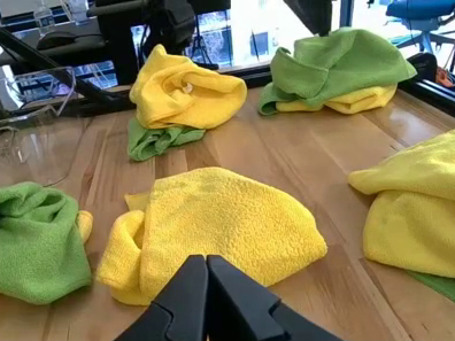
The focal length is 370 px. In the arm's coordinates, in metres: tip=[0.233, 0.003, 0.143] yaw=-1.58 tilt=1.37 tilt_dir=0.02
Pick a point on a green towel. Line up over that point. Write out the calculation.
Green towel: pixel (7, 240)
Where the gripper would land: below the picture
Gap right in the picture ~ -0.184 m
Gap up in the picture ~ 0.188 m
Picture right, in the arm's axes = (cos(yaw), sin(yaw)) = (cos(-1.58), sin(-1.58)) = (-0.009, -1.000)
Picture up, in the arm's axes = (-sin(yaw), cos(yaw)) = (1.000, -0.009)
Move = gap right * picture right + gap up * picture up = -0.184 * (-0.009, -1.000) + 0.188 * (1.000, -0.009) = (0.190, 0.182) m
New position = tip + move = (0.233, 0.003) + (0.190, 0.182) = (0.423, 0.185) m
Distance to move = sqrt(0.190**2 + 0.182**2) = 0.263 m
Already lined up (within 0.02 m)? 0.263 >= 0.02, so no
